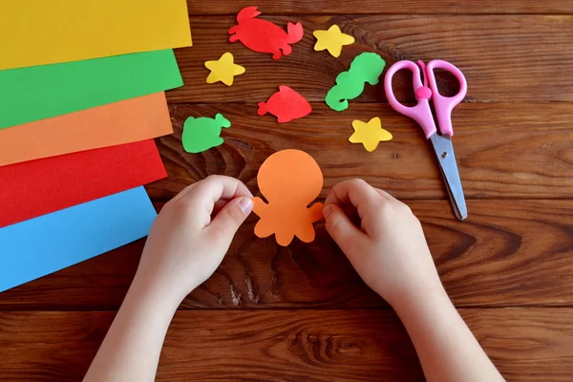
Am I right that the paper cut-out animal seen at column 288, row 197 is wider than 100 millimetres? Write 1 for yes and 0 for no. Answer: 0
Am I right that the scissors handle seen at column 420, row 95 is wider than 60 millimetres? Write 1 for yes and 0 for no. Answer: 0
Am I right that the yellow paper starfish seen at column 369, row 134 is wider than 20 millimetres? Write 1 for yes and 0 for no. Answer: 1
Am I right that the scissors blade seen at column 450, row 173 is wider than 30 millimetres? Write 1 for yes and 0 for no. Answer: 0
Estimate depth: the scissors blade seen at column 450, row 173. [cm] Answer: roughly 60.6 centimetres
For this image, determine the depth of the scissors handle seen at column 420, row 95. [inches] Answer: roughly 24.4 inches
